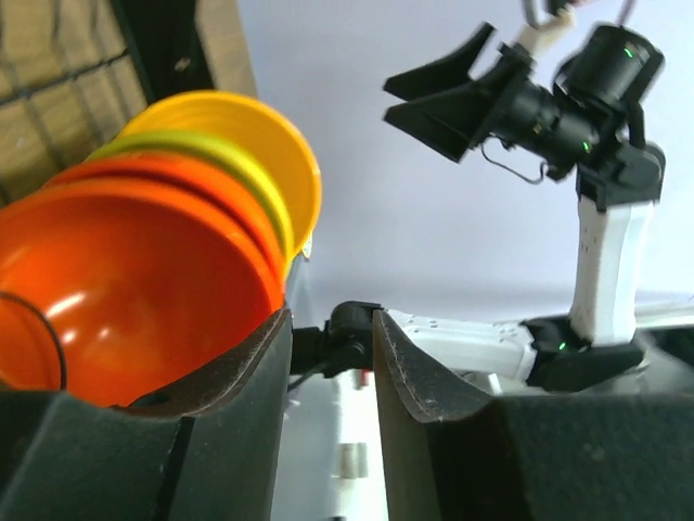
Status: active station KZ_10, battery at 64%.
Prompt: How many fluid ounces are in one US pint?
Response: There are 16 US fluid ounces in one US pint.

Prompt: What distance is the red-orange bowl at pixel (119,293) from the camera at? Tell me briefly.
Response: 18.3 cm from the camera.

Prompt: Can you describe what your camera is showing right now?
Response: A group of red-orange, yellow-green and yellow bowls is nested together on the left, beside a black wire grid. My dark gripper fingers are at the bottom edge, and a black and white robot arm with its own gripper is on the right. The background is mostly a plain pale surface.

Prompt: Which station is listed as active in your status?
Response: The active station is KZ_10.

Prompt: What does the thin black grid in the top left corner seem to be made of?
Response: Metal wire

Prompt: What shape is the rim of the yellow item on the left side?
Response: Its rim is round.

